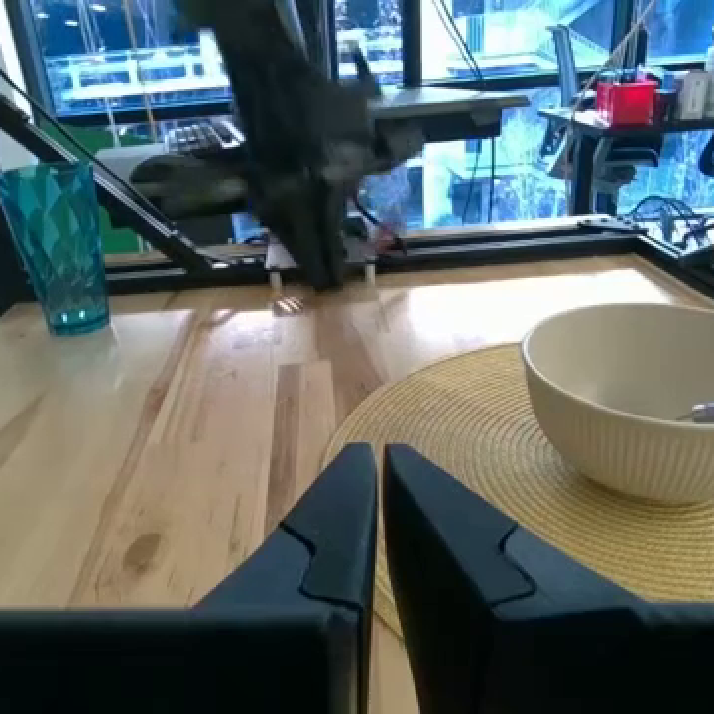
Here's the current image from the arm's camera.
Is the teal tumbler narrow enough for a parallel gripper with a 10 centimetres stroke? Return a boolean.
True
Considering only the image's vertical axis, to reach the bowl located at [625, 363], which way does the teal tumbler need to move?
Down
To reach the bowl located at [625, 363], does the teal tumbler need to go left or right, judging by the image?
Right
